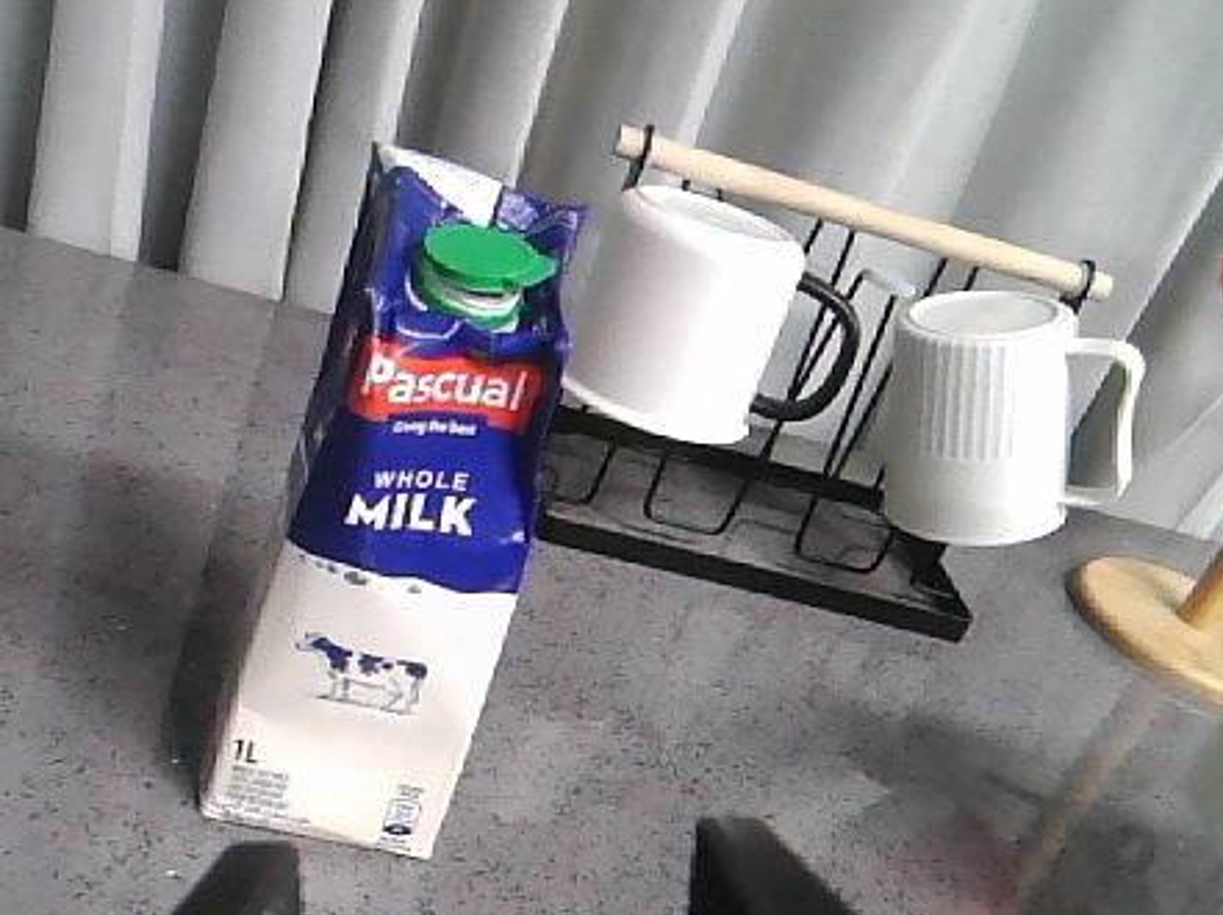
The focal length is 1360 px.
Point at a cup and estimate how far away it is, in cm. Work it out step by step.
Pixel: (972, 428)
Endpoints: (993, 545), (1022, 295)
Apparent size = √((1022 − 993)² + (545 − 295)²) = 252 px
Actual size ≈ 11.3 cm
Depth = focal length × actual size / apparent size = 1360 × 11.3 / 252 = 61.0 cm
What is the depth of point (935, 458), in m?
0.62
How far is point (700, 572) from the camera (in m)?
0.65
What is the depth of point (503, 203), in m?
0.39
